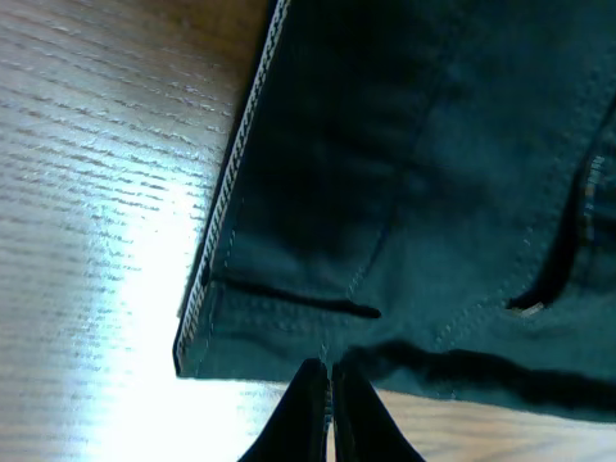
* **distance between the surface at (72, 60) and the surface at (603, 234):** 6.9 inches
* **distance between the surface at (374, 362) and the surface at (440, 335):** 1.1 inches
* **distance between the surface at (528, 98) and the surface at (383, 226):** 2.3 inches
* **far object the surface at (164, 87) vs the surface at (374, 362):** the surface at (374, 362)
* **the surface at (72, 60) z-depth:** 3.8 inches
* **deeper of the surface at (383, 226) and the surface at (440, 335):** the surface at (440, 335)
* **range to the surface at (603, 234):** 5.8 inches
